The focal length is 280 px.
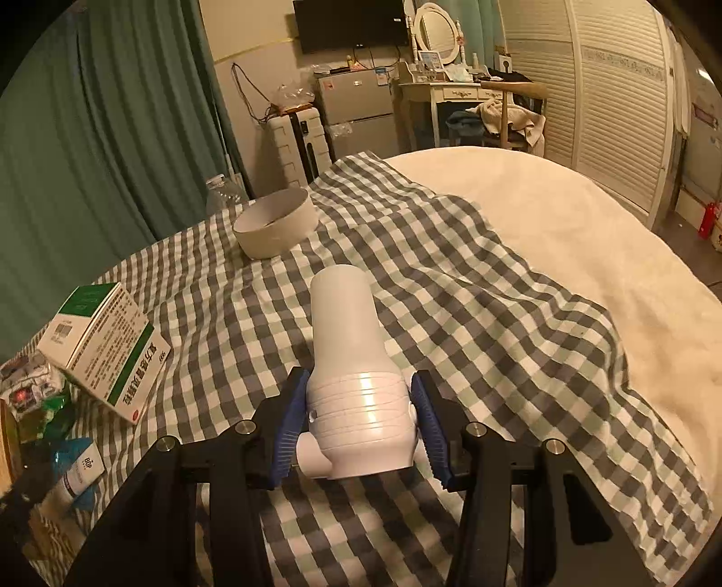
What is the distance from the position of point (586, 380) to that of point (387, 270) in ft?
0.468

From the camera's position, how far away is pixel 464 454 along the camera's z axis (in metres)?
0.066

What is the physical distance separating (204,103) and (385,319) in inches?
73.02

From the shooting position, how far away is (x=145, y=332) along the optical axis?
0.153m

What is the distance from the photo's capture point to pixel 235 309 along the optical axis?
0.181 metres

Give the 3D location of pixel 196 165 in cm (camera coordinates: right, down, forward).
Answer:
(-106.1, -88.4, 140.6)

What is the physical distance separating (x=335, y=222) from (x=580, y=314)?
0.671 feet

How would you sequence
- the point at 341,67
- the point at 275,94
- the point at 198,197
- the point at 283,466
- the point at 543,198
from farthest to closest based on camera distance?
1. the point at 198,197
2. the point at 275,94
3. the point at 341,67
4. the point at 543,198
5. the point at 283,466

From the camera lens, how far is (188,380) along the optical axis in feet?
0.482

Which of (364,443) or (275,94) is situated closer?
(364,443)

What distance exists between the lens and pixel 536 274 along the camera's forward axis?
0.529 ft

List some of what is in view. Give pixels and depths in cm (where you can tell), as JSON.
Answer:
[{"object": "small white tube", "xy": [84, 470]}, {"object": "grey-and-white checked cloth", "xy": [451, 280], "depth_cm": 16.9}, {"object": "smooth white plastic bottle", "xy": [352, 375], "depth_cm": 9.1}]

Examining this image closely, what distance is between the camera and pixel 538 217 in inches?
8.38

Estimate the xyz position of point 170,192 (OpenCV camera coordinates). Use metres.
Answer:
(-1.275, -0.742, 1.432)

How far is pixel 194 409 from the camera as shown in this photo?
13.5 centimetres

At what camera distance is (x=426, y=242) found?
19.5cm

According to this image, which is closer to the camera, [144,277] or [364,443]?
[364,443]

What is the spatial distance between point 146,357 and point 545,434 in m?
0.244
